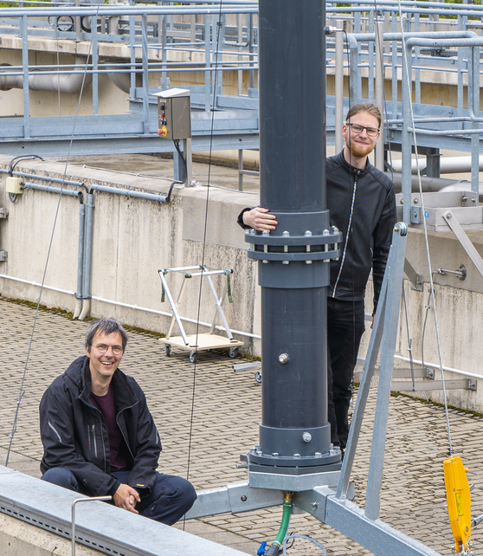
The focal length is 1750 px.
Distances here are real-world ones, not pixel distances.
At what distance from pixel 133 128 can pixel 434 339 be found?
7.35 metres

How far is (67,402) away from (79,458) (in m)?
0.25

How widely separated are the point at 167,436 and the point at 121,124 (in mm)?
7936

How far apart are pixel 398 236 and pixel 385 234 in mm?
2562

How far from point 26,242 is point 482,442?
26.3ft

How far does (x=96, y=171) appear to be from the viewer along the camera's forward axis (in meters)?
17.5

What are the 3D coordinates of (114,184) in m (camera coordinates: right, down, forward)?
(-1.19, -0.88, 16.42)

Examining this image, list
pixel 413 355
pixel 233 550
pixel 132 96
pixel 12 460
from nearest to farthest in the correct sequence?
1. pixel 233 550
2. pixel 12 460
3. pixel 413 355
4. pixel 132 96

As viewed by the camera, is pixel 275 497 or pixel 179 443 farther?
pixel 179 443

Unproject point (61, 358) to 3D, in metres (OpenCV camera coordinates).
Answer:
(-1.53, 0.68, 14.78)

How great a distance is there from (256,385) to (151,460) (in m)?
5.98

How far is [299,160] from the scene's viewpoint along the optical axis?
593cm

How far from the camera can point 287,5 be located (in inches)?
230

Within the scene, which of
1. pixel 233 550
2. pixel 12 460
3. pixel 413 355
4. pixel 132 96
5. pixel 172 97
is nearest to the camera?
pixel 233 550

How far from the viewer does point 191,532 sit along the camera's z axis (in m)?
8.79

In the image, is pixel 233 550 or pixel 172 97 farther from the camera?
pixel 172 97

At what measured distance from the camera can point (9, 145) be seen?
18333mm

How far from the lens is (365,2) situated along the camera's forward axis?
1967 cm

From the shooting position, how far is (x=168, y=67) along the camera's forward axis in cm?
3375

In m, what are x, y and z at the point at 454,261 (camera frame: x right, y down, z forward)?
(1.48, -0.12, 12.09)

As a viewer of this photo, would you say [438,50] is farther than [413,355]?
Yes

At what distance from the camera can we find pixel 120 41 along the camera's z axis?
36257 millimetres

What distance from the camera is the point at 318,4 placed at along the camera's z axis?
5894mm
